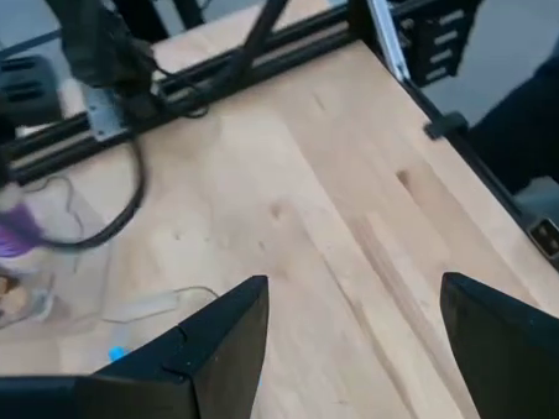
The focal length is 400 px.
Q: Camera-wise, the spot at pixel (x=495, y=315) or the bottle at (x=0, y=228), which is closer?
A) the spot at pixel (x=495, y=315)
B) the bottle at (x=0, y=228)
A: A)
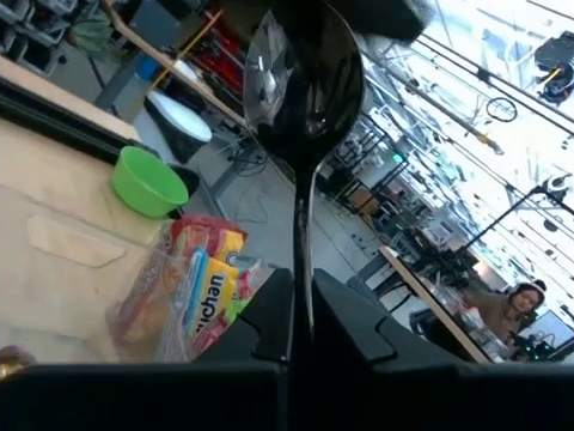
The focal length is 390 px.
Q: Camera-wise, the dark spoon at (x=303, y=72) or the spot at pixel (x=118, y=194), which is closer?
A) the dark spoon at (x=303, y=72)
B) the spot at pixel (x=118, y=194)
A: A)
